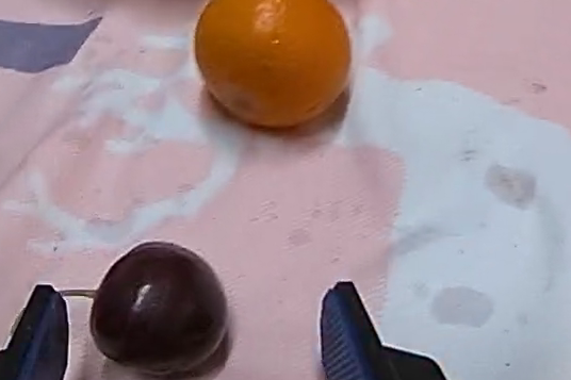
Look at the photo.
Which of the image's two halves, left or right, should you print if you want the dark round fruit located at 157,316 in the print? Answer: left
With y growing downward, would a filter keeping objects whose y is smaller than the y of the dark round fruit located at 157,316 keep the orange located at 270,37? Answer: yes
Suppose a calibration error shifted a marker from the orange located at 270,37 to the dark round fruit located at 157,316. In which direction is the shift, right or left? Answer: left
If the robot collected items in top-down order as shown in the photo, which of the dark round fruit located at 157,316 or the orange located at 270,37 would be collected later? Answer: the dark round fruit
